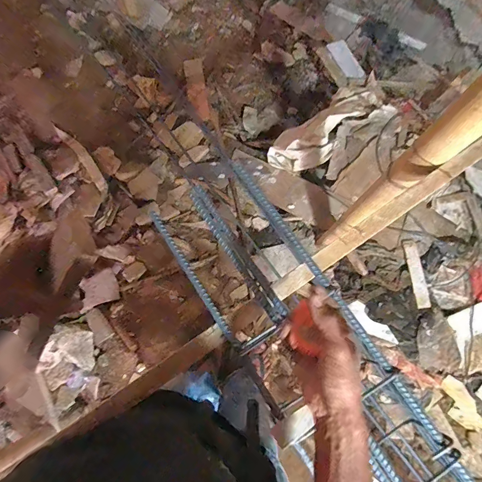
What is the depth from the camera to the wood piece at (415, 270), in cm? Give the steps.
Edges: (408, 240), (425, 309)
Real span parallel to the image plane ≈ 28.2 cm
Apparent span = √((425 − 408)² + (309 − 240)²) = 71 px
Focal length ≈ 330 px
Depth = focal length × real span ÷ apparent span = 330 × 28.2 ÷ 71 = 131.1 cm
